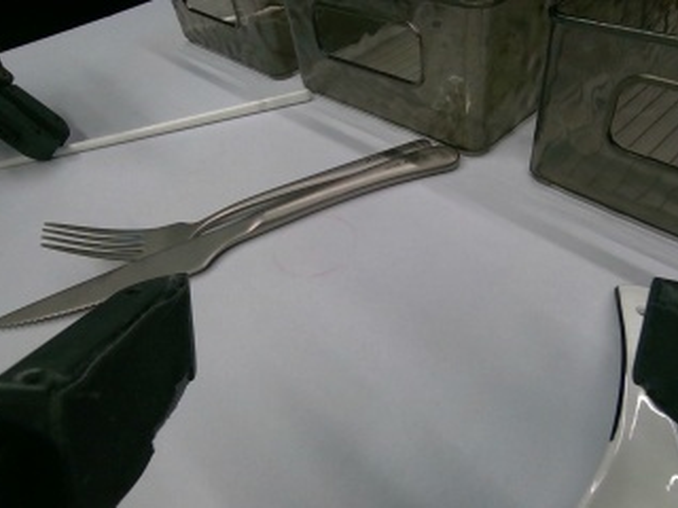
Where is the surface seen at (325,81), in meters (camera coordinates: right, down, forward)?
(-0.009, -0.111, 0.297)

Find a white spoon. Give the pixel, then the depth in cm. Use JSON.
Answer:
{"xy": [636, 445], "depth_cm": 12.8}

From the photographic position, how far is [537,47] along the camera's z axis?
0.226 meters

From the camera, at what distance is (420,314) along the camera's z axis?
0.176 metres

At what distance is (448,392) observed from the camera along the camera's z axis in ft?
0.500

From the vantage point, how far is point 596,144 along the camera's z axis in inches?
7.29

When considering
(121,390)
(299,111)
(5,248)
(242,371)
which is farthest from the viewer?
(299,111)

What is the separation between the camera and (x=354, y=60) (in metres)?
0.270

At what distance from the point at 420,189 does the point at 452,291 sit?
0.065m

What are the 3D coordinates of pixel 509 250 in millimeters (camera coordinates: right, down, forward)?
(71, -1, 188)

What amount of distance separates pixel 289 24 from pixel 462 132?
13.8 cm

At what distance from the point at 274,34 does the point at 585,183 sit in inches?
8.94

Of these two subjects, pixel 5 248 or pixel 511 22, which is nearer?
pixel 511 22

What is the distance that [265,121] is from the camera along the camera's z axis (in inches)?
11.82

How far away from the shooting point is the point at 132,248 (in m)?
0.230

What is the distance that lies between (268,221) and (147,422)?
159 mm

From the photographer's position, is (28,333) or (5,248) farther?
(5,248)

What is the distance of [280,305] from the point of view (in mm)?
193
